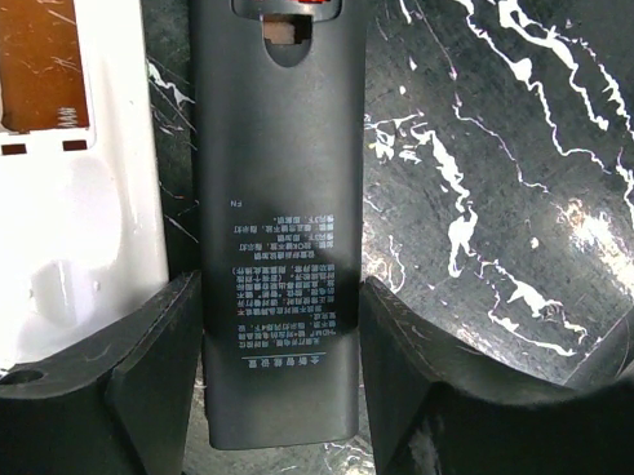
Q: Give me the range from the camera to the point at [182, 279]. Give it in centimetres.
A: 13.7
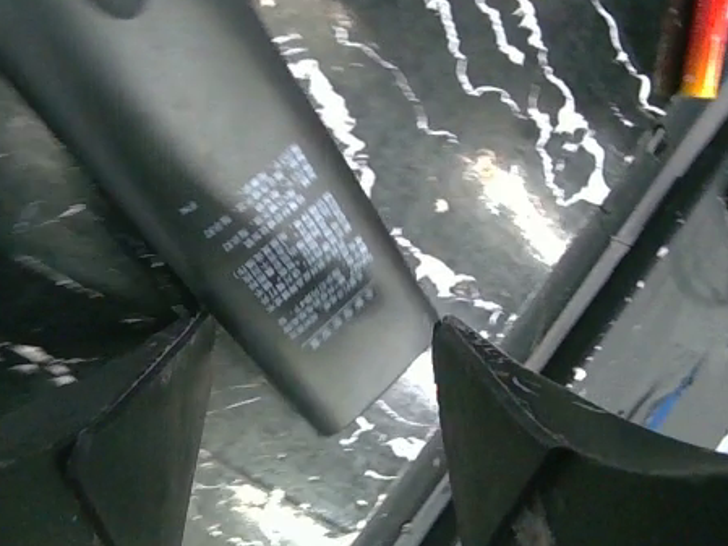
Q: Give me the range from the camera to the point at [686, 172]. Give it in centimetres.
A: 25.6
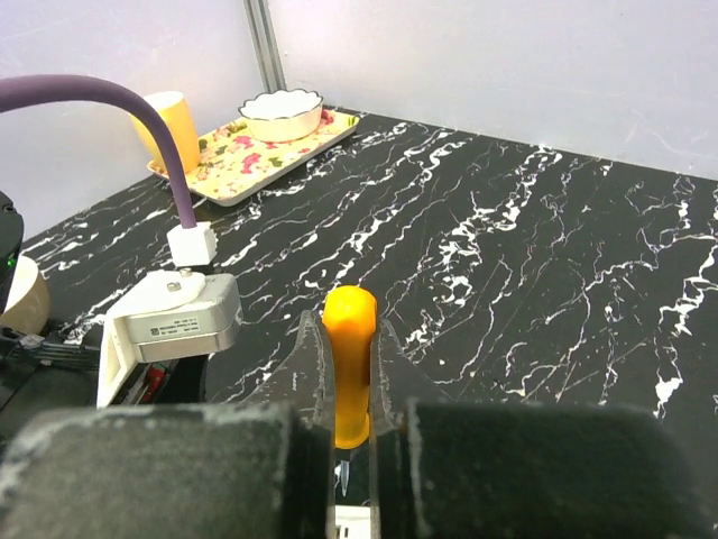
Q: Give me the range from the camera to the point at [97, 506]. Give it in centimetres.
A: 3.3
